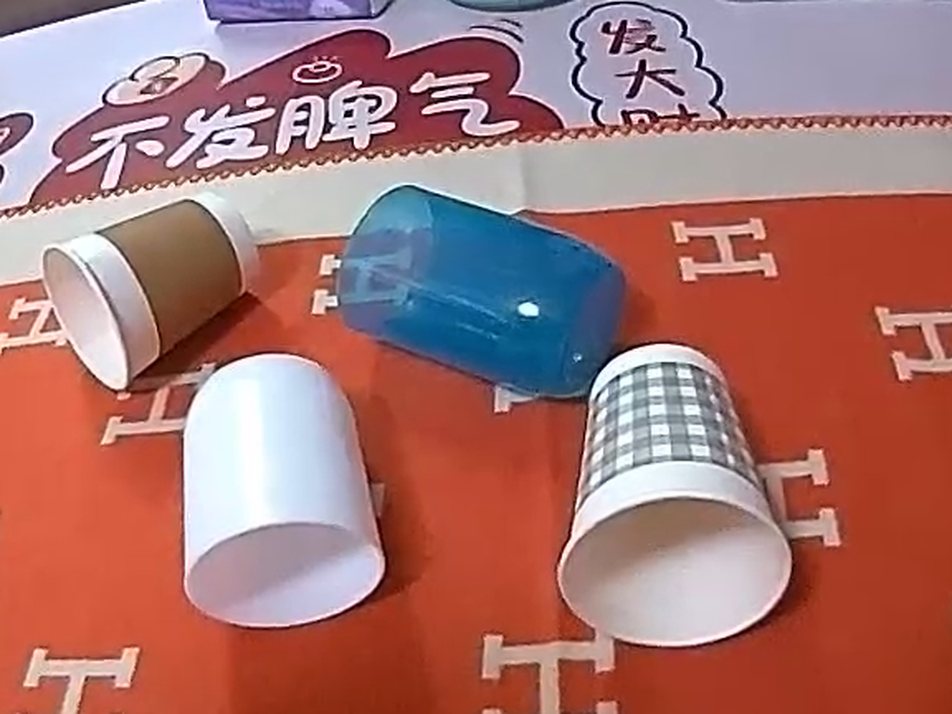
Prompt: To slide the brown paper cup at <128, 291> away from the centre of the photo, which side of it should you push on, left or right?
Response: right

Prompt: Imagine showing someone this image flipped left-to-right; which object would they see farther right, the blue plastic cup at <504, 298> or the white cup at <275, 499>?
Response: the white cup

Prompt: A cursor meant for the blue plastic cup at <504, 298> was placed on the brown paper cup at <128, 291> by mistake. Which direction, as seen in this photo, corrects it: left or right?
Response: right

